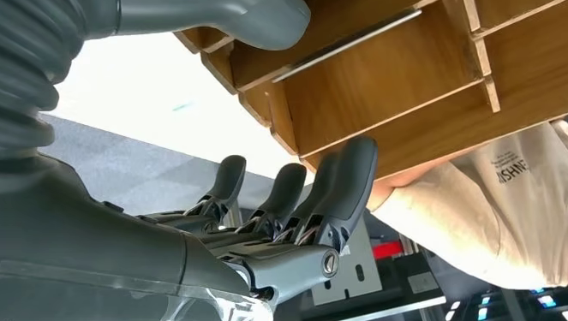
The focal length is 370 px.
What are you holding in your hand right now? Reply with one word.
Nothing
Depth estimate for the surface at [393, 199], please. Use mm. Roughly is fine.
545 millimetres.
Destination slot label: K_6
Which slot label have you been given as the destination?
The destination slot label is K_6.
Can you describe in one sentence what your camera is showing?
A dark robotic hand with several fingers is in the foreground, with a wooden compartmented unit, a bright white surface and some light beige fabric with printed lettering beyond it.
